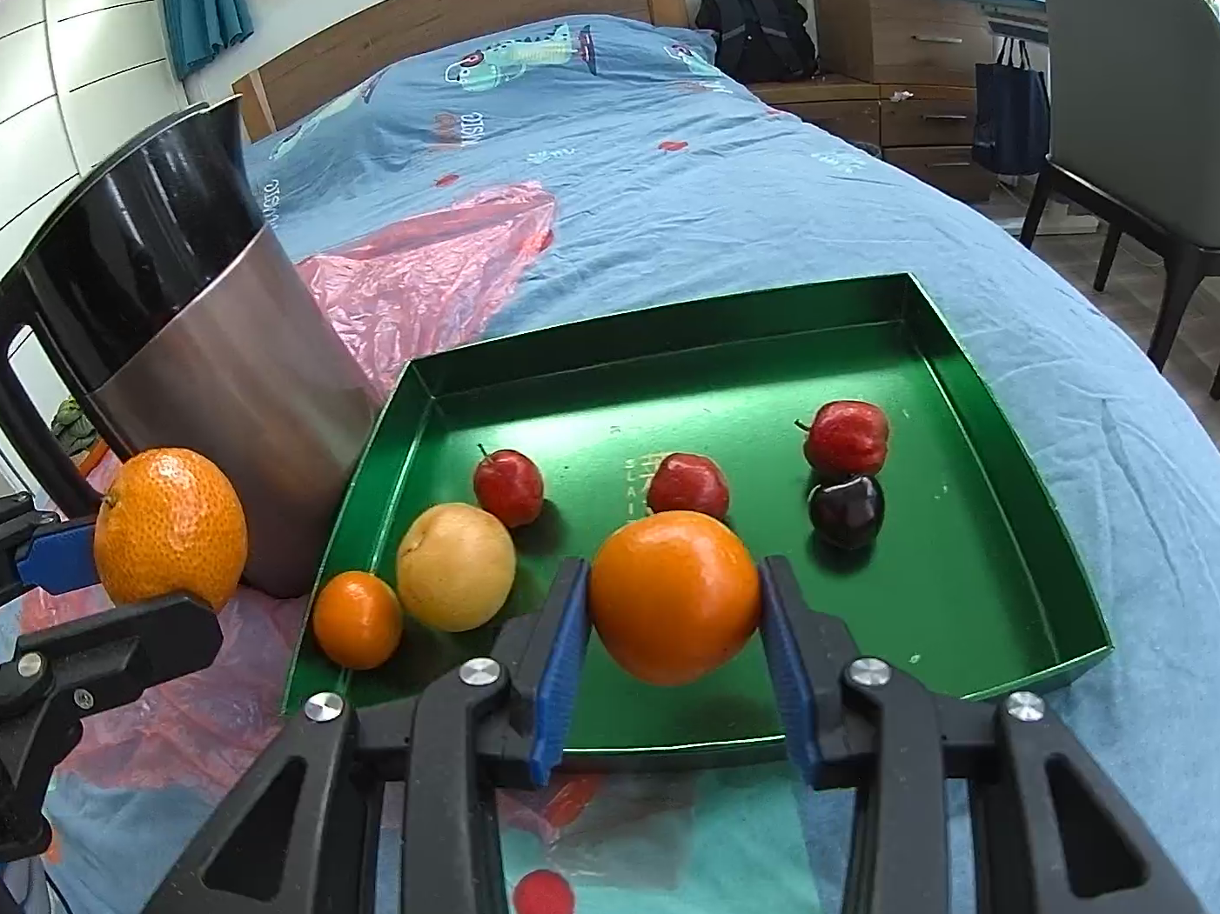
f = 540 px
Reading the scene right to left like a line of text, which comes first, the tall black-and-steel electric kettle or the smoother round orange at (671, 587)?
Answer:
the smoother round orange
In a depth map where nearer surfaces are rendered brighter, which of the tall black-and-steel electric kettle or the smoother round orange at (671, 587) would appear darker?
Answer:
the tall black-and-steel electric kettle
Moving straight from the camera at a steady speed, which of the smoother round orange at (671, 587) or the tall black-and-steel electric kettle would be reached later?
Answer:
the tall black-and-steel electric kettle
Which half, top or bottom, does the tall black-and-steel electric kettle occupy after the frame is given a three-quarter turn anticlockwise?
Answer:
top
